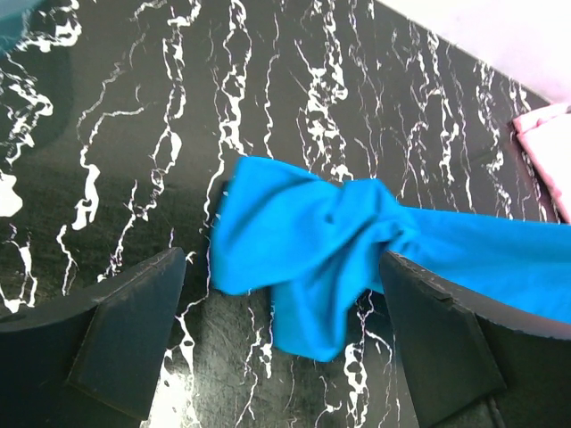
Prompt: i need the depth for the spot at (93, 80)
Use centimetres.
Response: 28.6 cm

Prompt: Between the spot at (94, 56) and the spot at (486, 97), which is nearer the lens?
Response: the spot at (94, 56)

Prompt: Measure the straight-line distance from the spot at (186, 316) to the spot at (93, 80). Use centimetres.
Response: 20.8 cm

Prompt: Give me the range from the camera to the spot at (550, 47). Use centimetres.
Response: 60.3 cm

Prompt: Say how far the spot at (94, 56) is from the spot at (550, 47). Use centimetres.
Response: 71.6 cm

